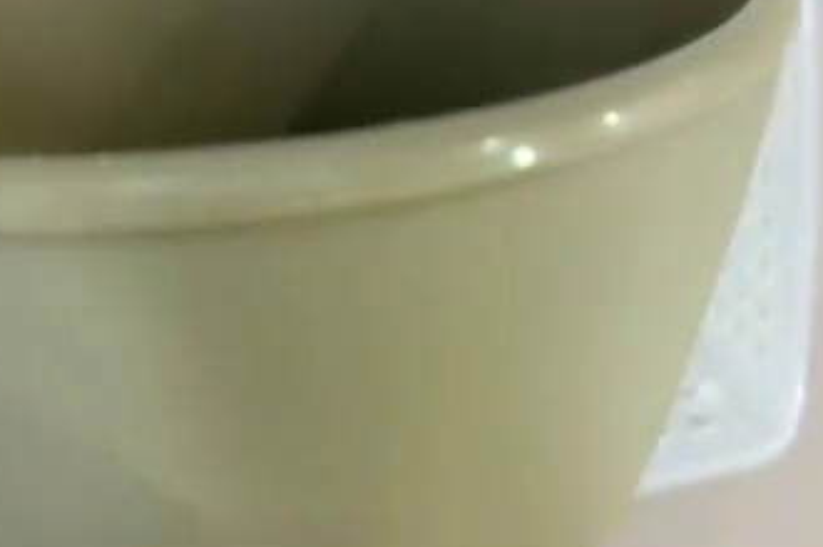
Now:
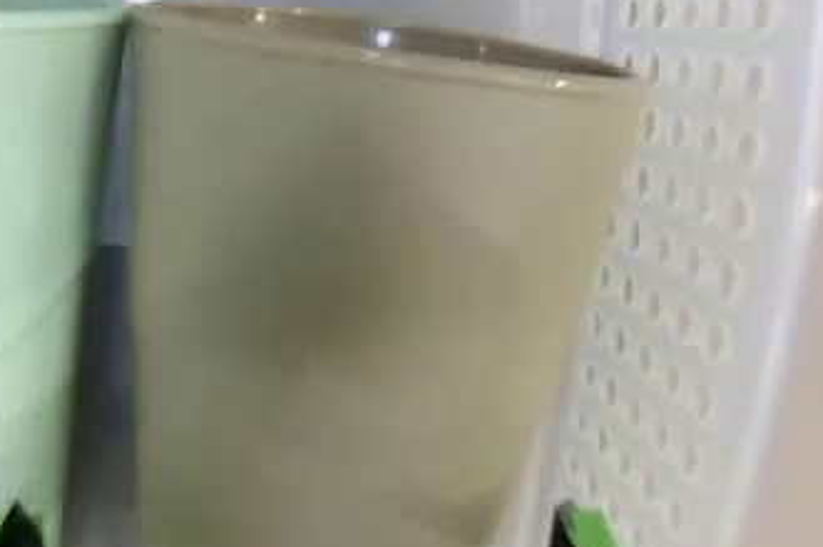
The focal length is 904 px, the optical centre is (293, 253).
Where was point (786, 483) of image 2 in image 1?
out of view
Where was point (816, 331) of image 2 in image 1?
out of view
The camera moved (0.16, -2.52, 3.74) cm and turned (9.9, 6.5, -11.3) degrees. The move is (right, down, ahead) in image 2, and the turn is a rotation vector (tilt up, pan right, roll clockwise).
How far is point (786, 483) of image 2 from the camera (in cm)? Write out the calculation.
In image 1: out of view, so can't triangulate
Estimated depth ≈ 22.9 cm
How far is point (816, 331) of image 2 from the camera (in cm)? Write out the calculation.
In image 1: out of view, so can't triangulate
Estimated depth ≈ 22.2 cm
